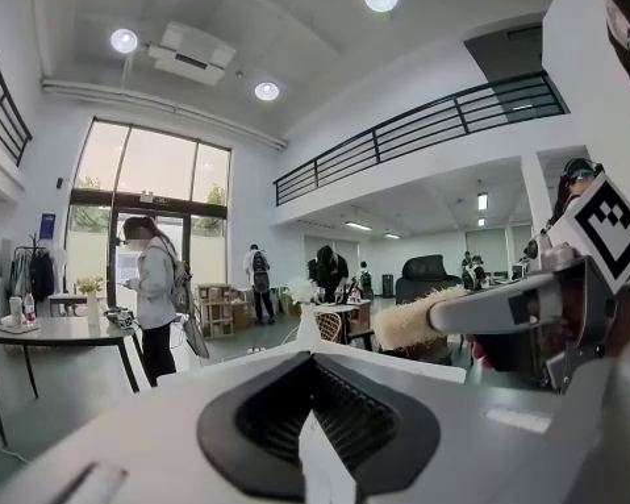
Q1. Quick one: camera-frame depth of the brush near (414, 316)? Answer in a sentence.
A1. In this image, the depth of the brush near (414, 316) is roughly 15.5 cm.

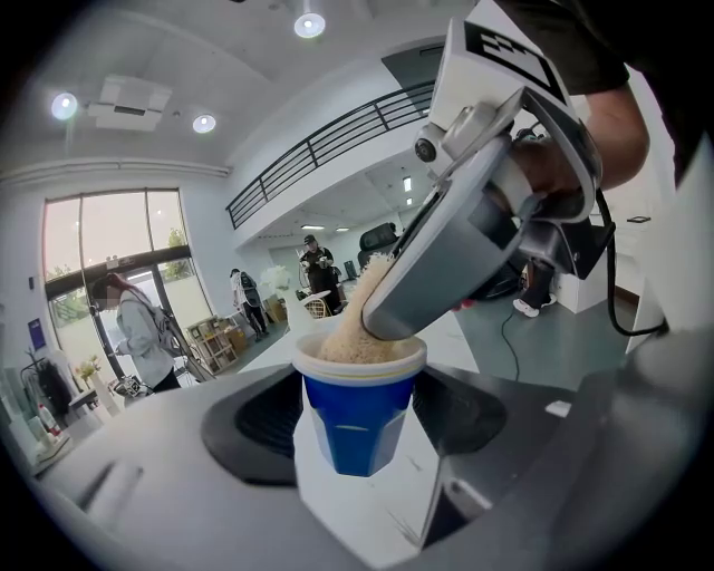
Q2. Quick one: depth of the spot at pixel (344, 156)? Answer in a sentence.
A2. In this image, the depth of the spot at pixel (344, 156) is roughly 259.8 cm.

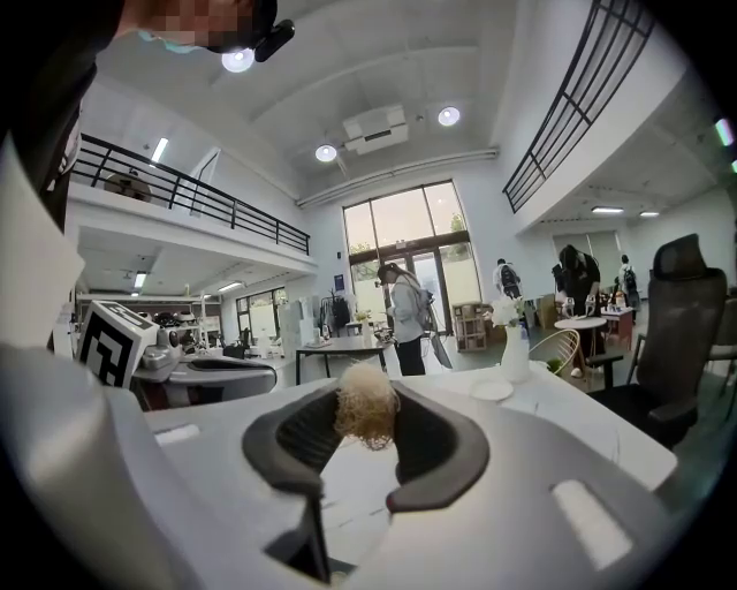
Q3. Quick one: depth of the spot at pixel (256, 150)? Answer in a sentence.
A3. In this image, the depth of the spot at pixel (256, 150) is roughly 311.0 cm.

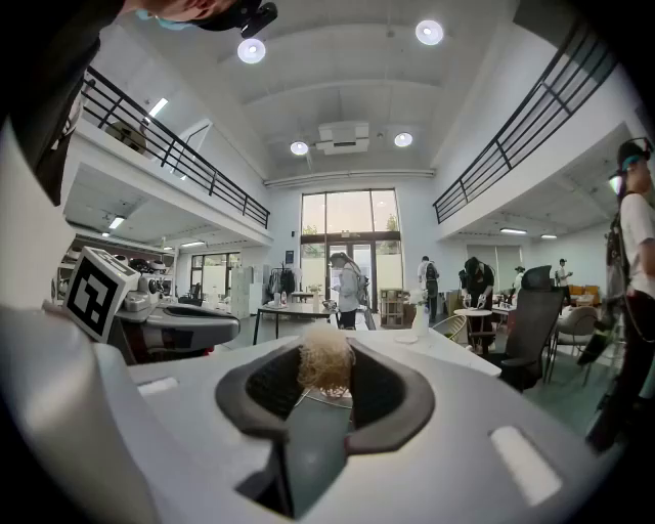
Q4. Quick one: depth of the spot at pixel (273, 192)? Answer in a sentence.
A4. In this image, the depth of the spot at pixel (273, 192) is roughly 541.2 cm.

